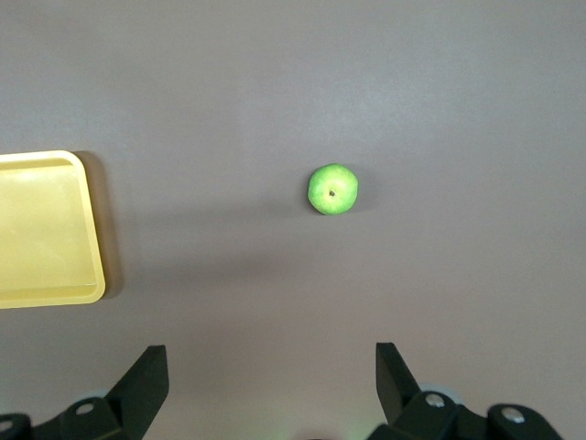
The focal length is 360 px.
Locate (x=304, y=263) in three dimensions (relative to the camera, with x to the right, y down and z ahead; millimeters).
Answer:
(16, 73, 615)

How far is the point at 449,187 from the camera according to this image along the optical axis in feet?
1.90

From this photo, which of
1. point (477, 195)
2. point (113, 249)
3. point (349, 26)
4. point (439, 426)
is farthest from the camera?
point (113, 249)

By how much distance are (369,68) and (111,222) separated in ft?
1.64

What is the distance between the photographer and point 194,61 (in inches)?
21.92

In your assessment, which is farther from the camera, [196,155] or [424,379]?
[424,379]

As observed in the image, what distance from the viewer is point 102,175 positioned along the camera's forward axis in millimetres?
598

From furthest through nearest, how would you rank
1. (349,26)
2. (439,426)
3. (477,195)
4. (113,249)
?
(113,249), (477,195), (349,26), (439,426)

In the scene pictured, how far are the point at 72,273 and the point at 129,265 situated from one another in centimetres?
10.5

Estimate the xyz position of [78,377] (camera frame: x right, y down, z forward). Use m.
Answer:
(-0.418, 0.300, 0.677)

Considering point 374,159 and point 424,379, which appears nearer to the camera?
point 374,159

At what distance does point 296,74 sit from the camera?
55.5 cm

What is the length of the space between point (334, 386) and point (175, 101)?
1.889ft

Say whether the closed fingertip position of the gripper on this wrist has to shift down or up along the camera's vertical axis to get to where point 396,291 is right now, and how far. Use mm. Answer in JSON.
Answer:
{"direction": "down", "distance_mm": 62}

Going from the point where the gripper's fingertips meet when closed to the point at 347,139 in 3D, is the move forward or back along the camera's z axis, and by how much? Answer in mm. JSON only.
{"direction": "forward", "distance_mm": 408}

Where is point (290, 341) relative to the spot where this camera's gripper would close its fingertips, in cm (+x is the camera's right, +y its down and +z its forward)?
(0.3, 15.9, 48.1)

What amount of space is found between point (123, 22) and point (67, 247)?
389 mm

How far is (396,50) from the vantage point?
0.54 meters

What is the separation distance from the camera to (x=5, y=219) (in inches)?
24.31

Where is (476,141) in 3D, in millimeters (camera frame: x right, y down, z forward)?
(290, -128, 564)

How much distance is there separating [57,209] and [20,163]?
0.09 metres

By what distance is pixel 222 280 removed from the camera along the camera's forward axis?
62.7 centimetres

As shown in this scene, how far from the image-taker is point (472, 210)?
23.06 inches

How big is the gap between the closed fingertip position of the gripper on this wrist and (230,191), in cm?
45.6

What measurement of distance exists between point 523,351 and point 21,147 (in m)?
0.95

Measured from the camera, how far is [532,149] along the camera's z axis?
563 millimetres

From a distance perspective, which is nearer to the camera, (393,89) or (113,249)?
(393,89)
